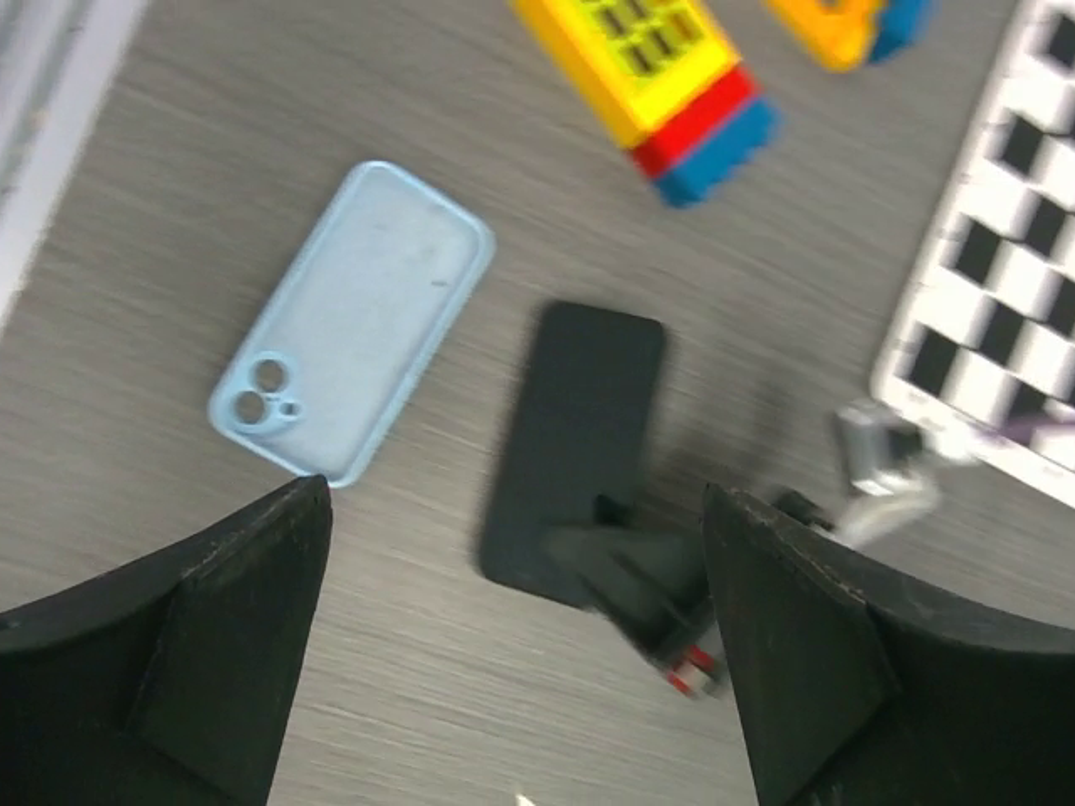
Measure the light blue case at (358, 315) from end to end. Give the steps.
Actual span: about 15.5 cm
Endpoints: (271, 458), (435, 191)
Span in the image = sqrt((435 - 271)^2 + (458 - 191)^2) = 313 px
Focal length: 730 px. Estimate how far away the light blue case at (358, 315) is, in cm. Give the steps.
Depth = focal length * actual span / span in the image = 730 * 15.5 / 313 = 36.2 cm
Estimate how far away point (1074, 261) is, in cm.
45.4
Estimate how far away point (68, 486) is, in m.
0.335
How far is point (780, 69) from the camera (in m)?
0.409
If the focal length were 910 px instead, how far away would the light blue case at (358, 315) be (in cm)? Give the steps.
Depth = focal length * actual span / span in the image = 910 * 15.5 / 313 = 45.1 cm
